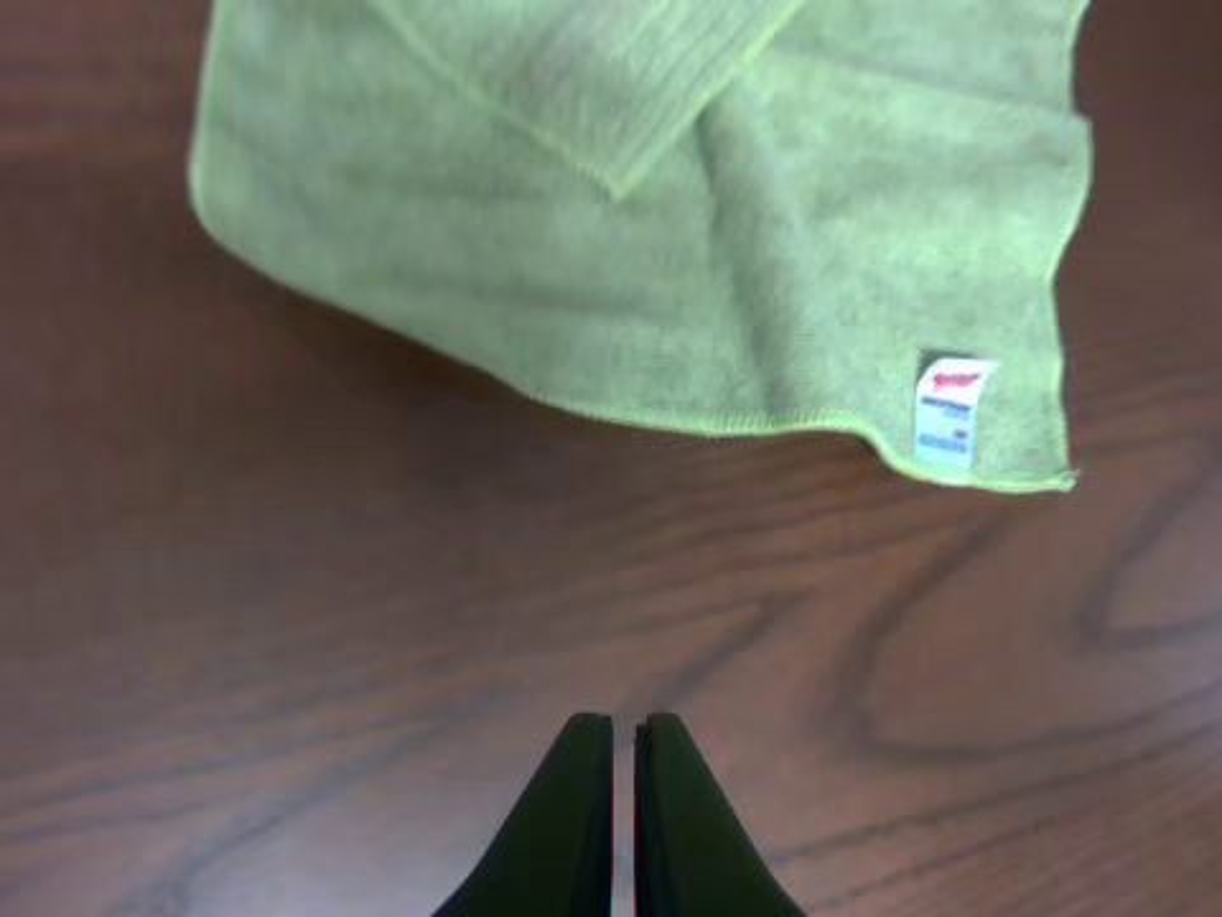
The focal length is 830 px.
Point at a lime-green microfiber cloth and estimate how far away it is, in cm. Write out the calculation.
Pixel: (709, 207)
Edges: (225, 245), (1065, 245)
Size in pixels = 1065 − 225 = 840 px
Actual size ≈ 27.8 cm
Distance = focal length × actual size / size in pixels = 830 × 27.8 / 840 = 27.5 cm
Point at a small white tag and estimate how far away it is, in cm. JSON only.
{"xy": [953, 380], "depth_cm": 27.4}
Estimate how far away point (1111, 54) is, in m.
0.325
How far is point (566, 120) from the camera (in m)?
0.263
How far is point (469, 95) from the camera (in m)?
0.258
